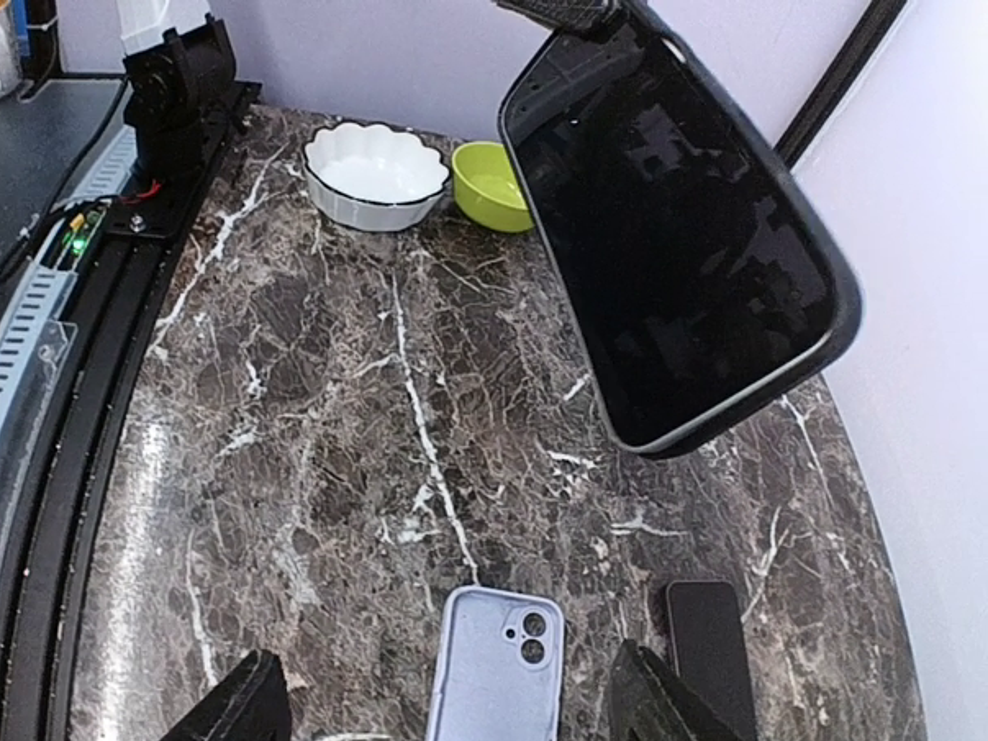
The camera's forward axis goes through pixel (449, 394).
Input: Starting at the gripper's fingertips, how far do you go along each camera axis (x right, y down, z forward) to get to the cased phone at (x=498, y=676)? Answer in centimeters as x, y, z.
Output: (2.9, 11.4, 21.0)
